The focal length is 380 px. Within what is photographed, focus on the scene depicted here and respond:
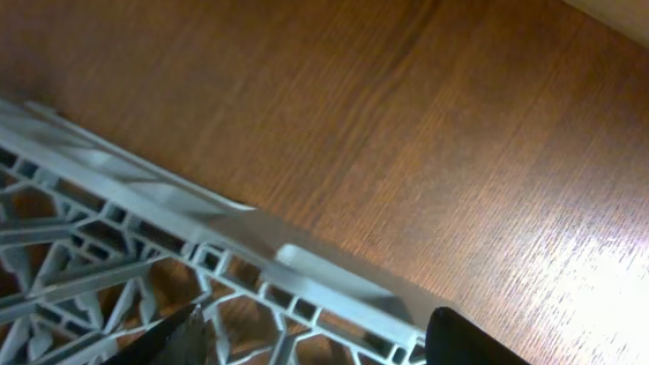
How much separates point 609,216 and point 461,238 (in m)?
0.09

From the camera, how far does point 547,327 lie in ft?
0.77

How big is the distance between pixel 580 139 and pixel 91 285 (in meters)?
0.31

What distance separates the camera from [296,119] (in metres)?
0.25

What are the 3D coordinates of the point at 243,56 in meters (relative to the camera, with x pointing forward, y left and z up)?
(0.248, 0.054, 0.084)

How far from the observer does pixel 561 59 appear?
0.24 m

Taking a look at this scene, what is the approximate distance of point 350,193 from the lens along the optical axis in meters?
0.24

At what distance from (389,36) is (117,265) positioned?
227 mm

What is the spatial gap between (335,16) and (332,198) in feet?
0.39

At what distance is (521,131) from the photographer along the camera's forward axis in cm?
24.2

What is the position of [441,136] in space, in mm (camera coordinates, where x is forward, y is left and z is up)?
(244, -75, 29)

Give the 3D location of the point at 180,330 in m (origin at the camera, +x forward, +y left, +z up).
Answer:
(0.077, 0.030, -0.031)

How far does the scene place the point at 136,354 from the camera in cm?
6.5

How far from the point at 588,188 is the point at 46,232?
13.43 inches

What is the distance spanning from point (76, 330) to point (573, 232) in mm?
320

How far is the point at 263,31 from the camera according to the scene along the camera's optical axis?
0.813 ft

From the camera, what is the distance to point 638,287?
0.23 metres

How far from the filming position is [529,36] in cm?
24.5
